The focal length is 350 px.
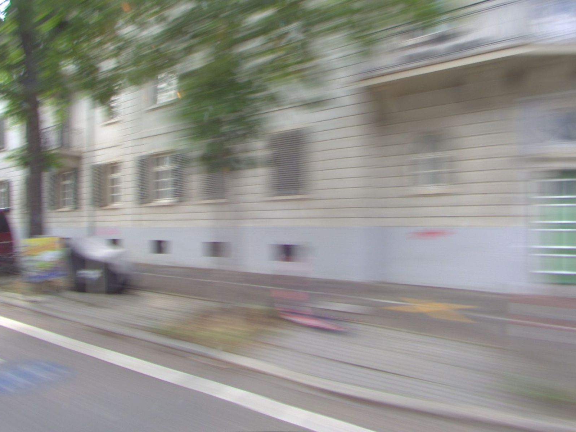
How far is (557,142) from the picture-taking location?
3480 mm

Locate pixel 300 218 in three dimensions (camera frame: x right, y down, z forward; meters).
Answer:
(0.33, 0.07, 9.46)

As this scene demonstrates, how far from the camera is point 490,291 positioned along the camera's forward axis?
748 cm

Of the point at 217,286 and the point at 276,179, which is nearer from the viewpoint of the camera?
the point at 217,286

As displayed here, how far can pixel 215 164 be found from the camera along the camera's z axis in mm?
5346

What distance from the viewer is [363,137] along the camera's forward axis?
861 cm

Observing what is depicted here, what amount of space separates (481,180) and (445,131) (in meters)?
1.28

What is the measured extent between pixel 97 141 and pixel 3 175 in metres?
8.99

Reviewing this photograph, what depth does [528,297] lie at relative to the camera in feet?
23.3

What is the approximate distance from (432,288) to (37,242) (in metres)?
8.49

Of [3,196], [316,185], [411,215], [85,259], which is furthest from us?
[3,196]

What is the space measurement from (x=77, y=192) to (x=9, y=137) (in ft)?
24.9

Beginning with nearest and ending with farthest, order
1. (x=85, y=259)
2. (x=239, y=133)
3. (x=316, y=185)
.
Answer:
(x=239, y=133), (x=85, y=259), (x=316, y=185)

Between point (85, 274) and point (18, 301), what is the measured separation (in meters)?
1.30

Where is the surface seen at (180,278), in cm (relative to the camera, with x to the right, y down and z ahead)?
(-288, 161, 931)

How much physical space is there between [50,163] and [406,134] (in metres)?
8.74

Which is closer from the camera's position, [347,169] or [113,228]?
[347,169]

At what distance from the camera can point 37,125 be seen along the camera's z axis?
8.48m

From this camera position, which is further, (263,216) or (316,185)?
(263,216)

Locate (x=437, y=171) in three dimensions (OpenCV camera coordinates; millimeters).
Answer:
(3413, -980, 8280)

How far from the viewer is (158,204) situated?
12157 mm

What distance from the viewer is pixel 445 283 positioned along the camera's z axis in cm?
790

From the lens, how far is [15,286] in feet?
26.5
